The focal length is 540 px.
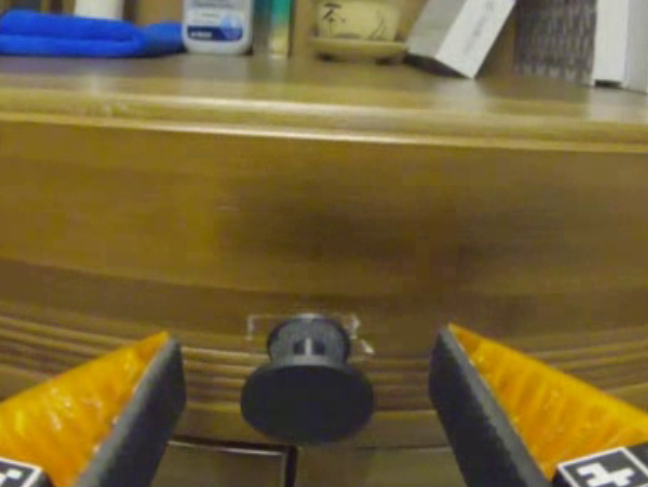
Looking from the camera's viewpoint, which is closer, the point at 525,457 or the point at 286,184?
the point at 525,457

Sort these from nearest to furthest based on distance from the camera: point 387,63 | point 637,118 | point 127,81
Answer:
point 637,118 < point 127,81 < point 387,63

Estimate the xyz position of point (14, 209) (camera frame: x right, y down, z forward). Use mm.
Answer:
(-105, -8, 164)

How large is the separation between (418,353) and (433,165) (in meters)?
0.077

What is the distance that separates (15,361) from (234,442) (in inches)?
3.67

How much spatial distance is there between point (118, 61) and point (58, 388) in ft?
0.902

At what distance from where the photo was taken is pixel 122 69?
0.254 m

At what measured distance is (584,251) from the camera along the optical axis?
6.87 inches

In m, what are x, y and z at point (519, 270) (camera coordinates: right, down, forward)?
(0.065, 0.013, 0.176)

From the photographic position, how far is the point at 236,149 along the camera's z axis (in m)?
0.157

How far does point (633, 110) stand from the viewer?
205 mm

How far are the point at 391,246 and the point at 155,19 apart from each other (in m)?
0.415

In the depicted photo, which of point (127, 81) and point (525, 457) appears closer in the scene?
point (525, 457)

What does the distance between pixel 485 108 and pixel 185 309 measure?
131 millimetres

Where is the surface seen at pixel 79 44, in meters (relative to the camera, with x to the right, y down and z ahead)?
(-0.171, -0.150, 0.325)

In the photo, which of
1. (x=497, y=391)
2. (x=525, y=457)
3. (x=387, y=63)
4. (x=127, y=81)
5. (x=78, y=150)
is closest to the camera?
(x=525, y=457)

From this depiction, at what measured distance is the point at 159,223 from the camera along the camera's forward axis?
0.545 ft

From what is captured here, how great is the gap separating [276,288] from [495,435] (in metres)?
0.092

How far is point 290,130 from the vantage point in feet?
0.514

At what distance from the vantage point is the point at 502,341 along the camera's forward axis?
0.617 feet

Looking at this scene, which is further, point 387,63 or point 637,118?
point 387,63

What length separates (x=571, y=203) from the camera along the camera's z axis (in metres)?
0.167

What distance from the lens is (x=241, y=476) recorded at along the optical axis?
20.9 cm
